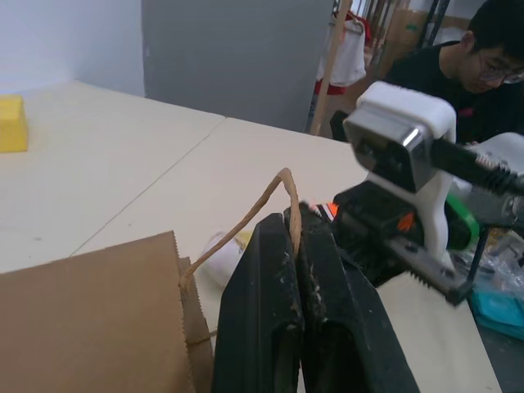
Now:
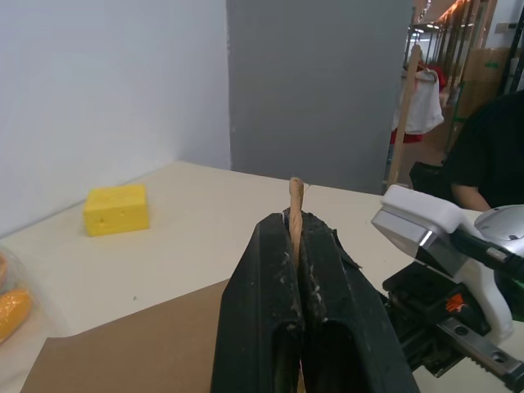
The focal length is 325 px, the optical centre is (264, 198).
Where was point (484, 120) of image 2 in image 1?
[400, 76]
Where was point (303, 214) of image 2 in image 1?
on the gripper
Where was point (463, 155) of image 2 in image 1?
hidden
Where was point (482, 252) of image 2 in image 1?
moved
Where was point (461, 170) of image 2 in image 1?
hidden
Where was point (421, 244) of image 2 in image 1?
moved
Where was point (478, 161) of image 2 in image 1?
hidden
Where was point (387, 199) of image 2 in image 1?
moved
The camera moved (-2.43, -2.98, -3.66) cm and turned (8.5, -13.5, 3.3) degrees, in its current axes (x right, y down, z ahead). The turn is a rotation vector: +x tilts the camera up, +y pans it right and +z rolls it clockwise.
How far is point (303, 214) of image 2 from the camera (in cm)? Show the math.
Same point in image 1: it moves with the camera, so can't triangulate
Depth ≈ 8.7 cm
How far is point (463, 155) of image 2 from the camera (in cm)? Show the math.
Same point in image 1: hidden, so can't triangulate
Depth ≈ 92.0 cm
